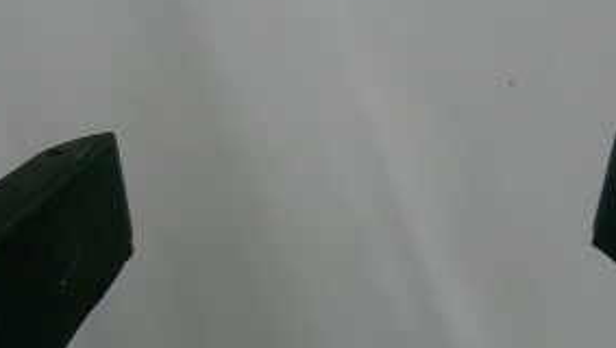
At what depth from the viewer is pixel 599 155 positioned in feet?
0.680

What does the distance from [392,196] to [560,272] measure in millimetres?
83

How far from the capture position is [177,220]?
0.216 m

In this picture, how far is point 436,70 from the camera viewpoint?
21.0 cm

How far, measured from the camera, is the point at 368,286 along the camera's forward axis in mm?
212

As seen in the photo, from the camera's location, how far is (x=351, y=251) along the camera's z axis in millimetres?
212

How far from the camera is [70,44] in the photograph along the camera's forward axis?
0.715 ft

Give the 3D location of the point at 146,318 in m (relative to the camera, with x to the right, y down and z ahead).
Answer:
(-0.072, 0.064, 0.216)

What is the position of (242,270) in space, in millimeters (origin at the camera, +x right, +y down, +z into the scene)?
(-29, 43, 214)

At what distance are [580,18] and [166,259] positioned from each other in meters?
0.217

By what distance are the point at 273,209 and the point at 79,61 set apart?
11.1cm

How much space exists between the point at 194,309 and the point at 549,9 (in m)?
0.210

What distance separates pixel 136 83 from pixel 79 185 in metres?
0.154

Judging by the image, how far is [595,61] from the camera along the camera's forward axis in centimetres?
20.7

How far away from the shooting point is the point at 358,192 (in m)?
0.212

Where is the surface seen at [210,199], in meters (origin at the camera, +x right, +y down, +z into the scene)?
(-0.044, 0.011, 0.215)

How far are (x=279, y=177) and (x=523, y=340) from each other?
0.131m

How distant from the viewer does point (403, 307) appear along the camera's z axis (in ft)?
0.693
